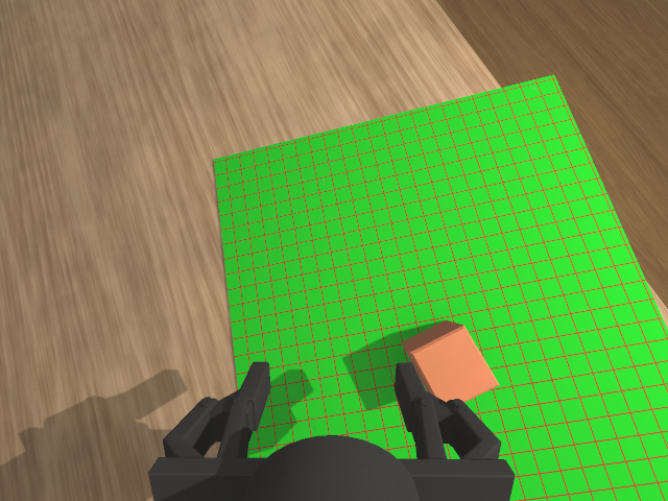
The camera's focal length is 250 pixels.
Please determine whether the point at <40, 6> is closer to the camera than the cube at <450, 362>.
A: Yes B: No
B: No
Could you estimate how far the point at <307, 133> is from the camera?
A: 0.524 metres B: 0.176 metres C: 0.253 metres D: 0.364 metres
C: 0.253 metres
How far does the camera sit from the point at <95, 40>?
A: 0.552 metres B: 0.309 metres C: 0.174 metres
B: 0.309 metres
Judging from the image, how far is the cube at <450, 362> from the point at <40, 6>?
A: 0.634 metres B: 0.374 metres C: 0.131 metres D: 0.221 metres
A: 0.634 metres
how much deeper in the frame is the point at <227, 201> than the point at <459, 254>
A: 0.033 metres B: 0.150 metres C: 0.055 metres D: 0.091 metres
A: 0.033 metres
